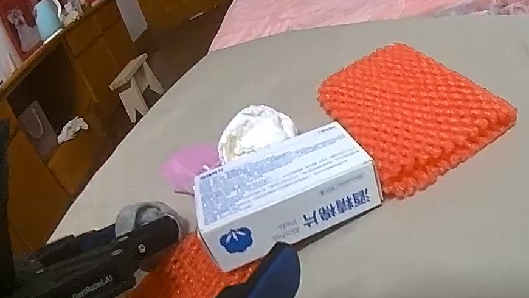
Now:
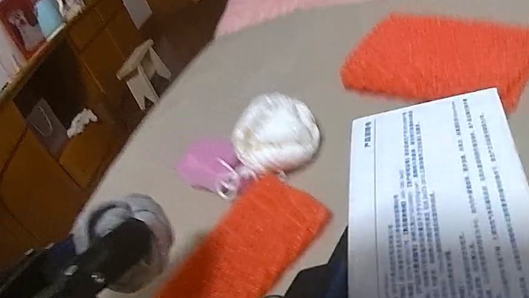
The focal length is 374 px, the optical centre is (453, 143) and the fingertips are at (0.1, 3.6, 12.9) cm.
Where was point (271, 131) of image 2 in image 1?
[255, 139]
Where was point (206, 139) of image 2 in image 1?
[193, 147]
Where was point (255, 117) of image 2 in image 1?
[241, 126]
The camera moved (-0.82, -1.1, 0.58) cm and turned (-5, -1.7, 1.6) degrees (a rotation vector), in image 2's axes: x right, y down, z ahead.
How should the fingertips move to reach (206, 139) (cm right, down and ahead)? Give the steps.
Same point in image 1: (193, 147)
Lens distortion: too large to triangulate
Depth by eye ≈ 26.2 cm
Right of the camera ≈ -20.6 cm
Down from the camera ≈ -0.3 cm
From the fingertips = (right, down, depth) − fingertips = (-20.6, -0.3, 26.2) − (0.1, 3.6, 12.9) = (-20.7, -3.9, 13.3) cm
Between the fingers? no
